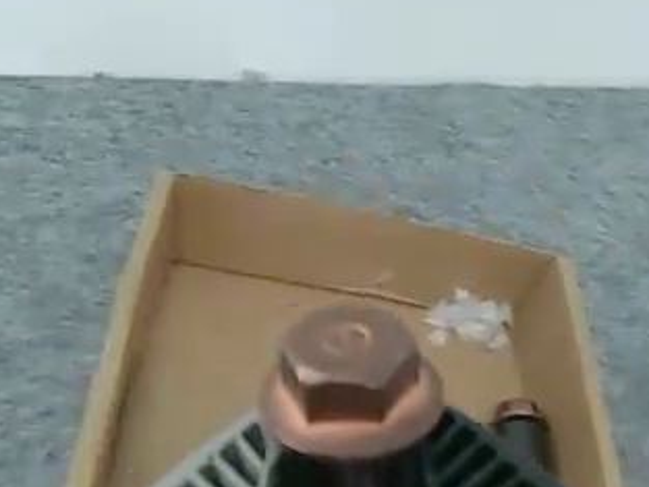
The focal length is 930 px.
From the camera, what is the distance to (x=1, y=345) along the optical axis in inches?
12.42

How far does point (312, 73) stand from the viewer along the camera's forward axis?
470mm

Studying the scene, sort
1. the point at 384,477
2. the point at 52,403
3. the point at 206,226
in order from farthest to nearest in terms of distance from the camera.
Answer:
1. the point at 206,226
2. the point at 52,403
3. the point at 384,477

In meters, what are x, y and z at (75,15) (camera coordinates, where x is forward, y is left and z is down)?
(0.417, 0.103, -0.095)

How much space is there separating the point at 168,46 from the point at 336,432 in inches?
14.05

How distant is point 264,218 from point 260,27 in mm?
138

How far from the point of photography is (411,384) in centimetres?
10.8

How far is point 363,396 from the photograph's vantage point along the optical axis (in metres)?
0.10

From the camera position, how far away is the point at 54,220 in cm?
36.4

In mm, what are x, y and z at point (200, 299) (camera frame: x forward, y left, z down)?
(342, 44, 20)

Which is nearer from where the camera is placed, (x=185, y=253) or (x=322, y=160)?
(x=185, y=253)

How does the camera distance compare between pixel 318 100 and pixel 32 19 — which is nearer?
pixel 32 19

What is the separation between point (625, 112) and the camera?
1.705ft

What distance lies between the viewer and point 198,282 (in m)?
0.35

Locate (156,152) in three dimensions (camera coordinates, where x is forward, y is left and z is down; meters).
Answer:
(0.407, 0.070, -0.038)

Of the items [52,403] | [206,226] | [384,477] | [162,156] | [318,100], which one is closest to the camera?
[384,477]

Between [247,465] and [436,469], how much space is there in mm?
22

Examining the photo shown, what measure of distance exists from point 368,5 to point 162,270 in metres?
0.19

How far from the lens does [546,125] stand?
49.0 centimetres

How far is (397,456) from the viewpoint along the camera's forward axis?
10.8 centimetres

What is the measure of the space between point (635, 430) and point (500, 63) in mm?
232

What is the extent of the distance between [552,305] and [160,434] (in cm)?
14.4

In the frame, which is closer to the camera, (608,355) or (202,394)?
(202,394)
